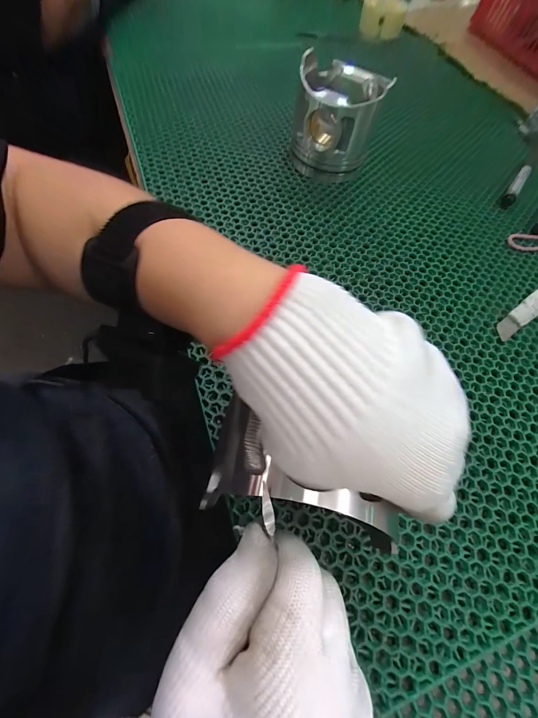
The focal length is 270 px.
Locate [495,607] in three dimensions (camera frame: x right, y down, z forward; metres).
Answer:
(0.166, 0.183, 0.199)

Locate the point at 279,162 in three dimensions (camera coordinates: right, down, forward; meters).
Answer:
(0.015, -0.291, 0.401)

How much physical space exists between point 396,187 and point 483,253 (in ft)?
0.49

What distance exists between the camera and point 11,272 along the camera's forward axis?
0.18m

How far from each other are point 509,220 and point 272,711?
0.54 metres

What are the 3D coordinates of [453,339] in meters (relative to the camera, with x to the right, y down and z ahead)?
(0.200, -0.021, 0.293)

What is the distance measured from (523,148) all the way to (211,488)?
2.238ft

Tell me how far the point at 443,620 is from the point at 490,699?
48mm

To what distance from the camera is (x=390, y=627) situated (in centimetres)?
19.0

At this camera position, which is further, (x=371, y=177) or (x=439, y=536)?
(x=371, y=177)

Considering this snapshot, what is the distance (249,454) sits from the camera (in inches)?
5.45

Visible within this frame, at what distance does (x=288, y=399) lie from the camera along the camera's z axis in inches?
3.72

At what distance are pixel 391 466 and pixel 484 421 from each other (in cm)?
22.3

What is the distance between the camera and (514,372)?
0.28 meters

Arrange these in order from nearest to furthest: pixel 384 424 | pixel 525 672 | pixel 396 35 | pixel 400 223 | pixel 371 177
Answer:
pixel 384 424 → pixel 525 672 → pixel 400 223 → pixel 371 177 → pixel 396 35

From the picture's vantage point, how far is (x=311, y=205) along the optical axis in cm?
36.5

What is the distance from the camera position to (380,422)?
0.10m

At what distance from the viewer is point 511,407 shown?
10.45 inches

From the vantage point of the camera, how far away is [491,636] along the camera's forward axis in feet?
0.63

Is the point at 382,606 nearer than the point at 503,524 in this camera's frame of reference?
Yes

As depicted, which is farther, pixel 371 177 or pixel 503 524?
pixel 371 177

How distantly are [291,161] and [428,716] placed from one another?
569mm

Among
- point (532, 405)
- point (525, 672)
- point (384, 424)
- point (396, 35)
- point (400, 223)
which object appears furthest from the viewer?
point (396, 35)
